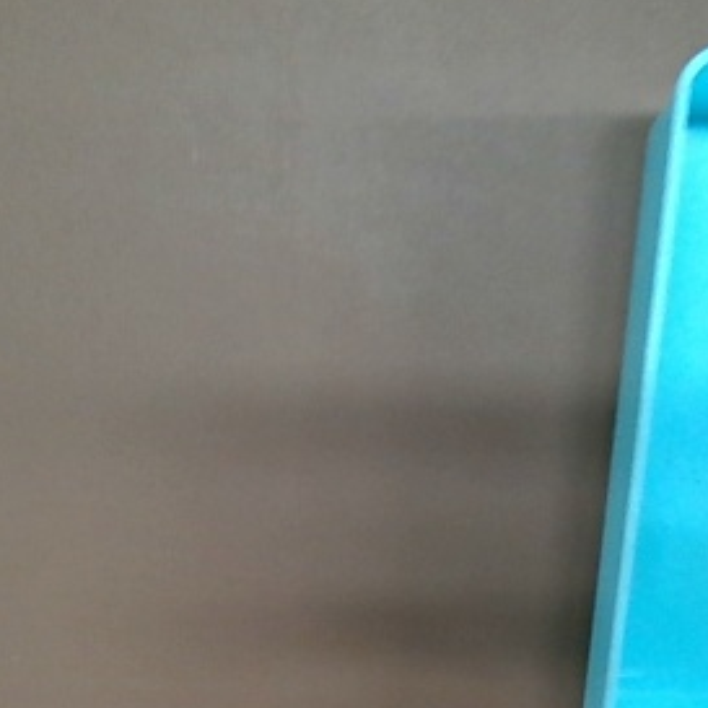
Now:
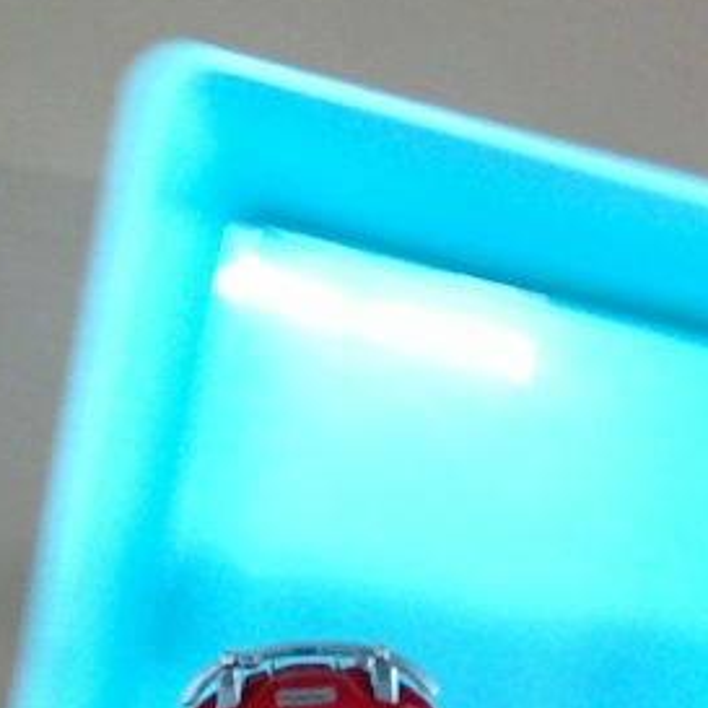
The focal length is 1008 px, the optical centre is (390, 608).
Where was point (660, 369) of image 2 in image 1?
out of view
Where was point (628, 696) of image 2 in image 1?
out of view
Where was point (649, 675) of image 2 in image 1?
out of view
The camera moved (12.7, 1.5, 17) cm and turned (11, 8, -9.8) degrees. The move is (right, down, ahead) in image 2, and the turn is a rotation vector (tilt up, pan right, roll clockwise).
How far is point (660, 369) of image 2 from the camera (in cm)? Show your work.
Match in image 1: out of view, so can't triangulate
Depth by eye: about 32.7 cm
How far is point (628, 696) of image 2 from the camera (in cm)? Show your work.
Match in image 1: out of view, so can't triangulate
Depth by eye: about 34.4 cm
